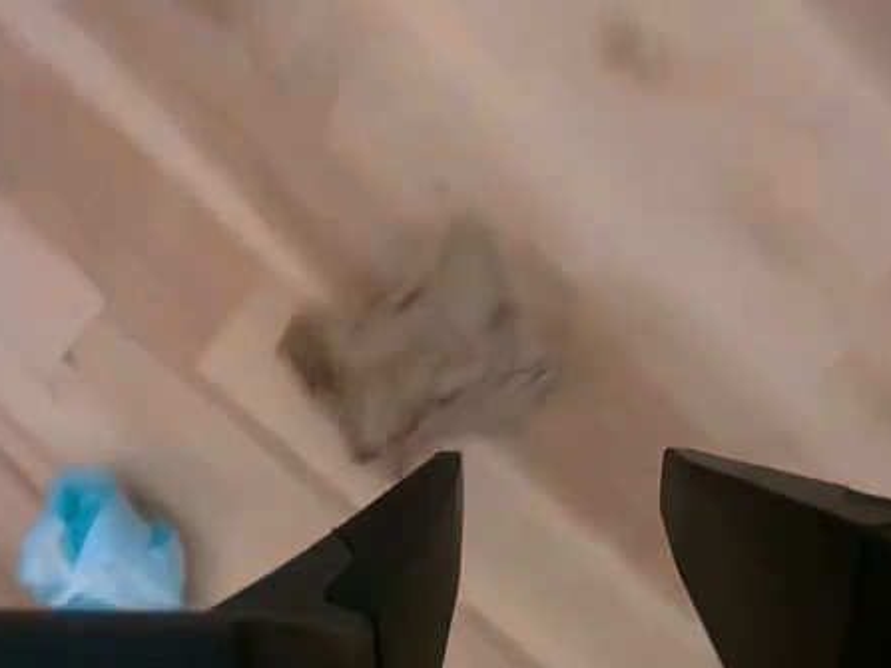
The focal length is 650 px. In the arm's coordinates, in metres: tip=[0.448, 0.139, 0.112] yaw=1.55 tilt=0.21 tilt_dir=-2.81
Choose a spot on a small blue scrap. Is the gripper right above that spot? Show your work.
Small blue scrap: pixel (102, 559)
Where the gripper would land: (556, 364)
Error right in the picture ~ -0.141 m
Error up in the picture ~ -0.060 m
Picture right, in the arm's axes = (cos(yaw), sin(yaw)) = (cos(1.55), sin(1.55)) = (0.021, 1.000)
Picture up, in the arm's axes = (-sin(yaw), cos(yaw)) = (-1.000, 0.021)
Move = error right * picture right + error up * picture up = -0.141 * (0.021, 1.000) + (-0.060) * (-1.000, 0.021) = (0.057, -0.142) m
Goal = tip + move = (0.448, 0.139) + (0.057, -0.142) = (0.505, -0.003) m
Distance to move = sqrt(0.057**2 + (-0.142)**2) = 0.153 m
Lined up (within 0.02 m)? 0.153 >= 0.02, so no
